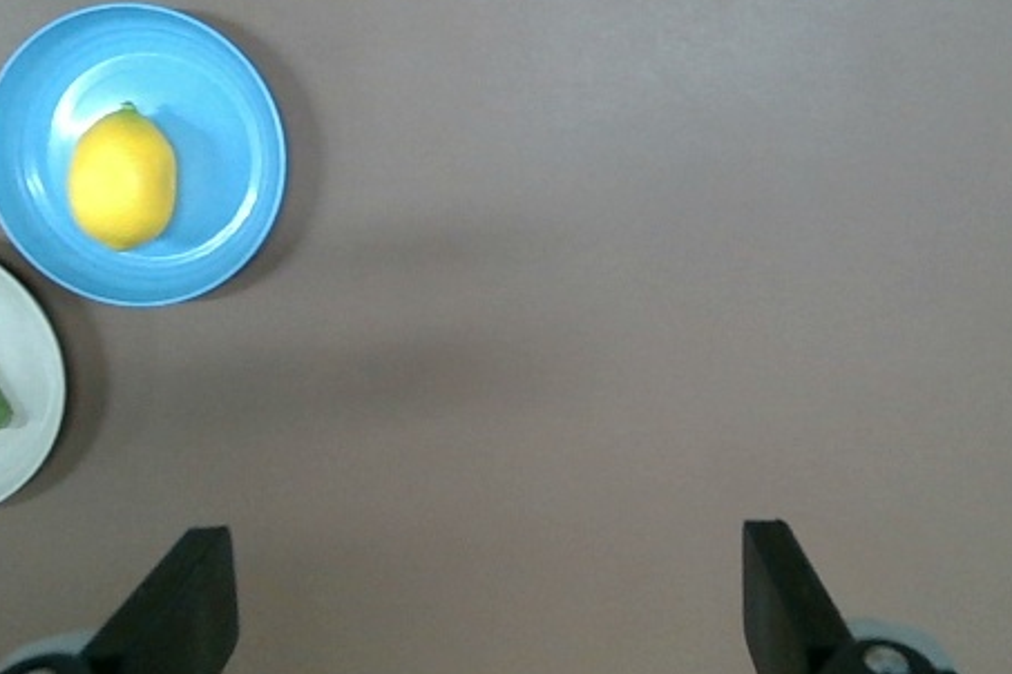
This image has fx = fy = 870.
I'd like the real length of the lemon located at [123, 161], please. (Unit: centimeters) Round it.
9cm
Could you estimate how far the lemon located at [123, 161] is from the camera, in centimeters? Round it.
52cm
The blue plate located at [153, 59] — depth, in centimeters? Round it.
57cm
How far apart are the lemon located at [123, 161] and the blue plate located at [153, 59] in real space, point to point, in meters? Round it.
0.09m
